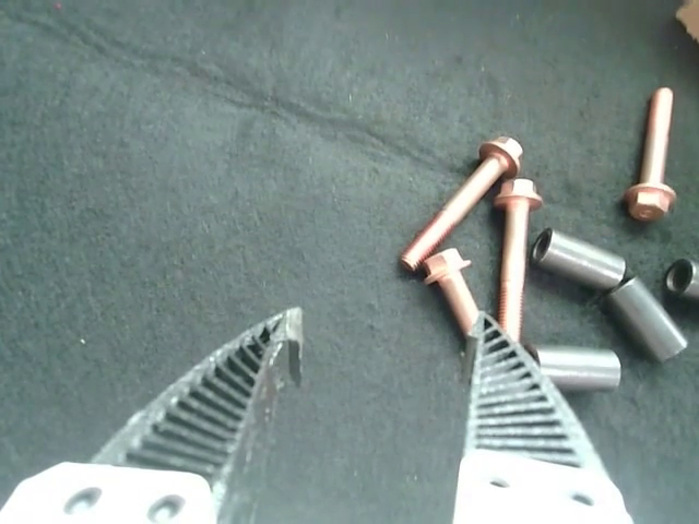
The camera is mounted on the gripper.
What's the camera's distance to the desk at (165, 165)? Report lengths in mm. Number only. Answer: 218
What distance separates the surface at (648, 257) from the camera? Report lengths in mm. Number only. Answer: 230
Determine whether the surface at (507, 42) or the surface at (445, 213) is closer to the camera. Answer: surface at (445, 213)
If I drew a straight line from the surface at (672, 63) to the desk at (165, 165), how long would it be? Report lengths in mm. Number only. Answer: 269
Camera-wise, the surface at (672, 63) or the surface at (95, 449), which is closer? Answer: surface at (95, 449)
